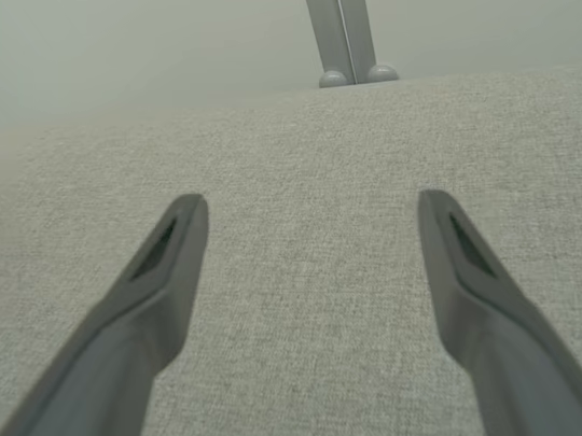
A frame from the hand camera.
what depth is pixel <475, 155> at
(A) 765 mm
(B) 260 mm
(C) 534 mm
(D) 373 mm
B
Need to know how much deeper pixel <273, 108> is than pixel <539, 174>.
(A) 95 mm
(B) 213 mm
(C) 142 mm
C
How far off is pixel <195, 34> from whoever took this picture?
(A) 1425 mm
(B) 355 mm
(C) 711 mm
C
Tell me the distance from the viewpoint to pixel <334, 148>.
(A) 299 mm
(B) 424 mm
A
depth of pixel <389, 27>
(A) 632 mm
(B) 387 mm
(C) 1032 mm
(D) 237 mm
A
